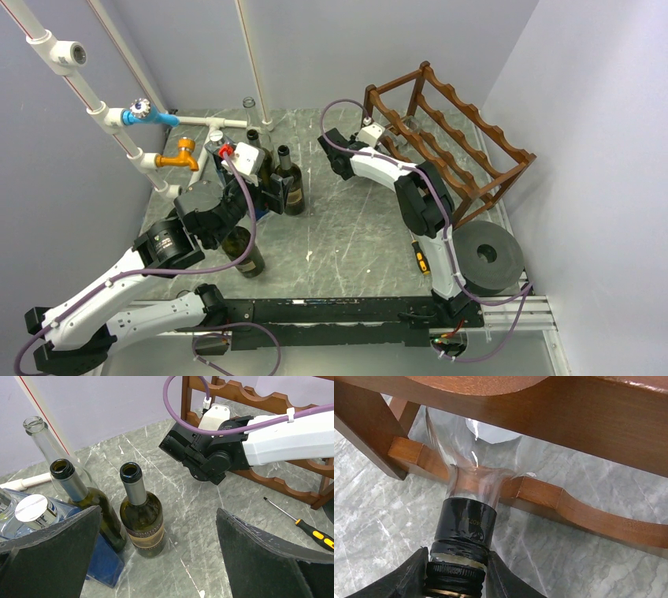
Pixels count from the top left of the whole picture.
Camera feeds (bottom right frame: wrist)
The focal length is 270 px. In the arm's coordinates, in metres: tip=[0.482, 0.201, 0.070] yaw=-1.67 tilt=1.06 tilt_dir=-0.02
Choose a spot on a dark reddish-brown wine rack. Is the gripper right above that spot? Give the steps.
Dark reddish-brown wine rack: pixel (571, 413)
Going straight down, the gripper lands at: (457, 556)
Error right in the picture ≈ 0.047 m
Error up in the picture ≈ 0.036 m
Picture right, in the arm's axes = (cos(yaw), sin(yaw)) = (cos(-1.67), sin(-1.67)) = (-0.099, -0.995)
Picture up, in the arm's axes = (-sin(yaw), cos(yaw)) = (0.995, -0.099)
Move = error right × picture right + error up × picture up = 0.047 × (-0.099, -0.995) + 0.036 × (0.995, -0.099) = (0.031, -0.050) m
Goal = tip + move = (0.482, 0.201) + (0.031, -0.050) = (0.513, 0.151) m
Length of the move = √(0.031² + (-0.050)²) = 0.059 m
Lined up (within 0.02 m)? 0.059 ≥ 0.02, so no
